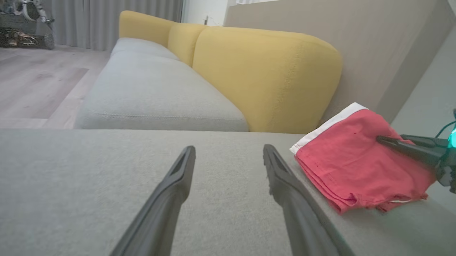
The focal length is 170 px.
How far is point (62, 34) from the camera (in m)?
2.515
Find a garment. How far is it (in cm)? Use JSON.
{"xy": [349, 160], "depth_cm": 28.5}
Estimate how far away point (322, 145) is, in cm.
31.1
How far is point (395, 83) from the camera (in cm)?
60.2
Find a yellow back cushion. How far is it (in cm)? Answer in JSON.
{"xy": [267, 74], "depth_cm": 66.7}
